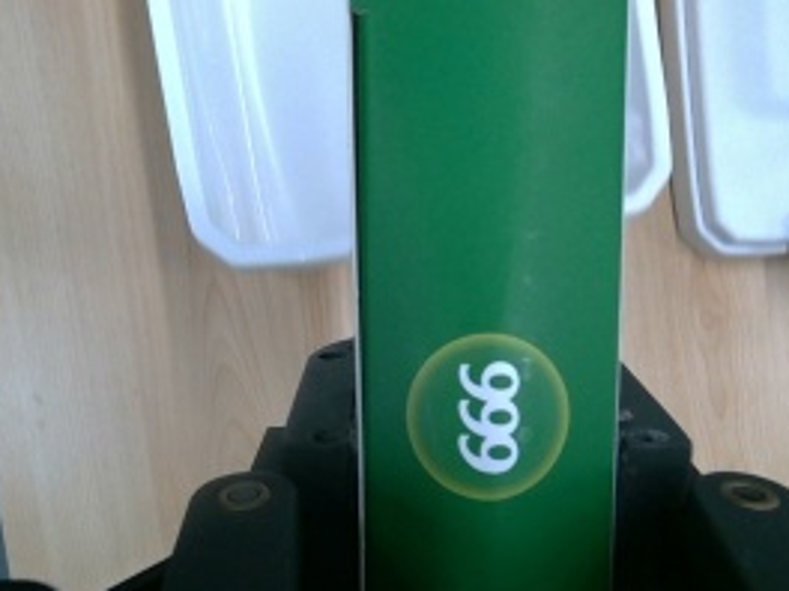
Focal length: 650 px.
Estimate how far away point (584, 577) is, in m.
0.072
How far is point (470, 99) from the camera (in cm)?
6.5
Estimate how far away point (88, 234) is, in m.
0.340
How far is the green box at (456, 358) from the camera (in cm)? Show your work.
Real size ≈ 2.7 cm
Edge pixels: (360, 358), (617, 358)
Size in the image = 617 − 360 = 257 px
Depth = focal length × real size ÷ size in the image = 650 × 2.7 ÷ 257 = 6.8 cm
